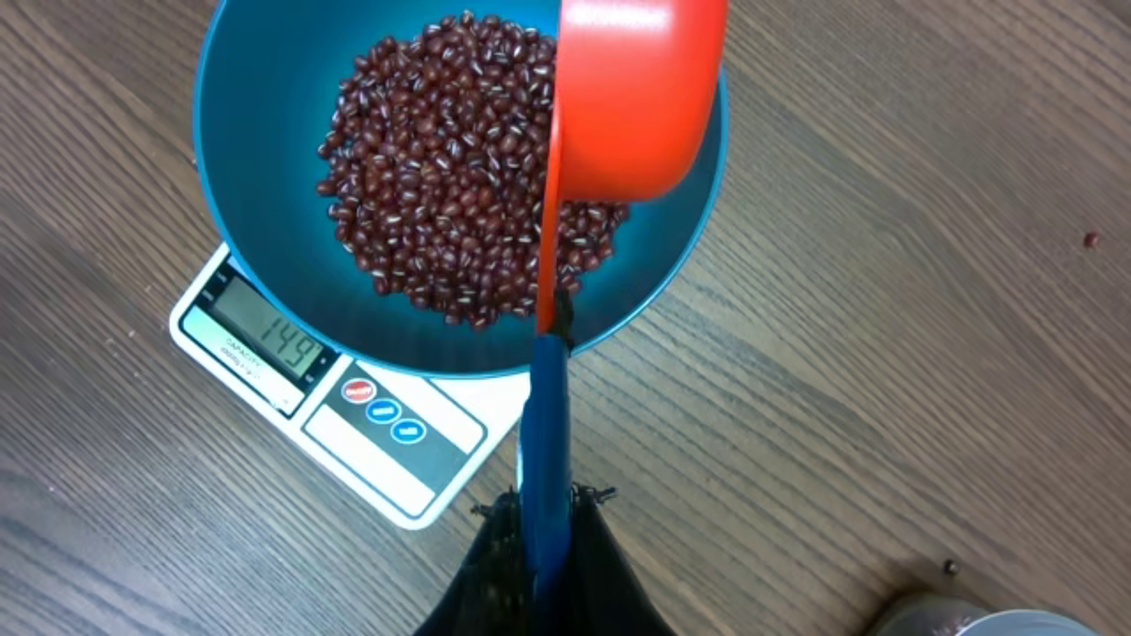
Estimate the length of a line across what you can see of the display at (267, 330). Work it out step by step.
True size ≈ 5.0 cm
Endpoints: (223, 293), (310, 365)
Apparent size = √((310 - 223)² + (365 - 293)²) = 113 px
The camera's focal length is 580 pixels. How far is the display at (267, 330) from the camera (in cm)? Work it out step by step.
Depth = focal length × true size / apparent size = 580 × 5.0 / 113 = 25.7 cm
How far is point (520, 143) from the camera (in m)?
0.22
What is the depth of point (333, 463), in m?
0.26
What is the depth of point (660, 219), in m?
0.21
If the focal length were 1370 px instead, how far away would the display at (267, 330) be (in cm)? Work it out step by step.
Depth = focal length × true size / apparent size = 1370 × 5.0 / 113 = 60.6 cm
